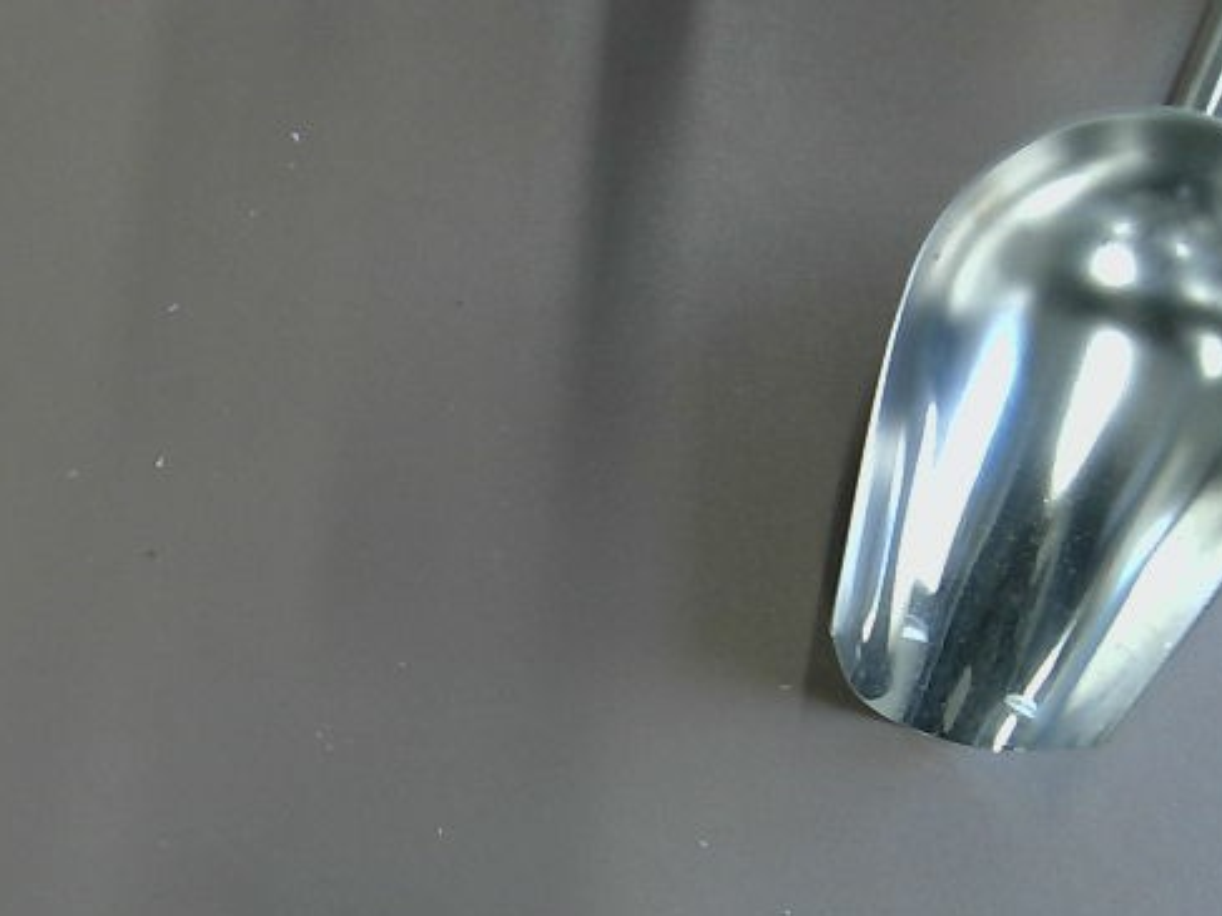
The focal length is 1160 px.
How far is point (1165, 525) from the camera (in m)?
0.268
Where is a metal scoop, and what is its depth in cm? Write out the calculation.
Pixel: (1082, 445)
Opposite edges: (1027, 745), (1146, 111)
Size in pixels = sqrt((1146 - 1027)^2 + (745 - 111)^2) = 645 px
Actual size: about 14.6 cm
Depth = focal length * actual size / size in pixels = 1160 * 14.6 / 645 = 26.3 cm
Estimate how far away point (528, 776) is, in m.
0.300
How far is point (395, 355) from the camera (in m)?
0.310
